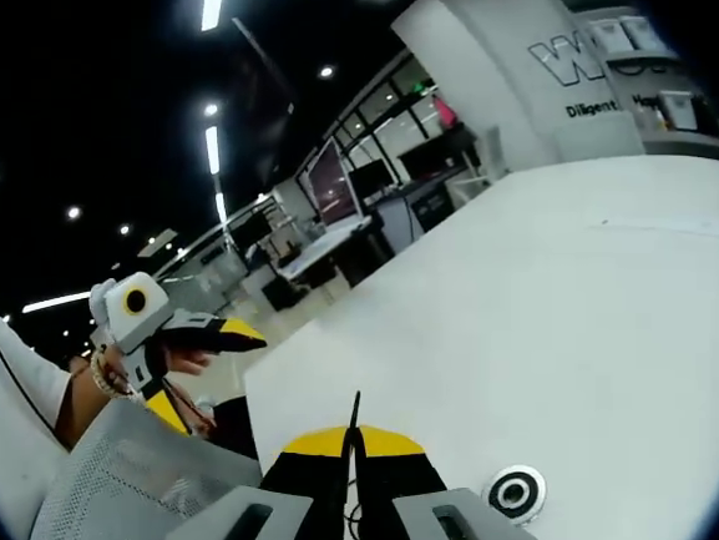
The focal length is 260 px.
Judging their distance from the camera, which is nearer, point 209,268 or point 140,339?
point 140,339

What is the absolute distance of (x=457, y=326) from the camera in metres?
0.299

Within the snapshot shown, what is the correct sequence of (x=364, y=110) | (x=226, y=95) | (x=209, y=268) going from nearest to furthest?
1. (x=226, y=95)
2. (x=364, y=110)
3. (x=209, y=268)

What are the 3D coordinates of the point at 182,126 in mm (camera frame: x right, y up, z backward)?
(-1897, 1630, -2086)

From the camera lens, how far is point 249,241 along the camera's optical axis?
3.512 meters

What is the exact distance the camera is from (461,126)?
1968 millimetres

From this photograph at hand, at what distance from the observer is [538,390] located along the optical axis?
0.161m

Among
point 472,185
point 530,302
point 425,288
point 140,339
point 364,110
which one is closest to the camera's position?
point 140,339

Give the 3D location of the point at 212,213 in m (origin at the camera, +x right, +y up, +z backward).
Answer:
(-2.831, 1.148, -4.478)

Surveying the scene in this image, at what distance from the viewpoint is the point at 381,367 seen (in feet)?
0.998

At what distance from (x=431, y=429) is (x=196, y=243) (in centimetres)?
530.8

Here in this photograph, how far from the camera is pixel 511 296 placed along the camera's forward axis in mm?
290

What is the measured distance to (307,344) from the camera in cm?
47.1

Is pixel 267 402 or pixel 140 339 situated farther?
pixel 267 402

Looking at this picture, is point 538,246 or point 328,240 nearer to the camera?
point 538,246

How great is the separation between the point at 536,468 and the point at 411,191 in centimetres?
216.4

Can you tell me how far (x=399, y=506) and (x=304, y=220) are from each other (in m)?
5.055

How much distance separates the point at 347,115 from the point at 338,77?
3.500ft

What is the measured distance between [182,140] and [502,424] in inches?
136.91

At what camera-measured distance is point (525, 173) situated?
799mm

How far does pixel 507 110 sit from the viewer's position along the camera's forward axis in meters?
1.521

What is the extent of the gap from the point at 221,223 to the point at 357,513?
523.8cm

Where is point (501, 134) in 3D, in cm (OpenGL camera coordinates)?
(110.0, 108.5, -164.4)
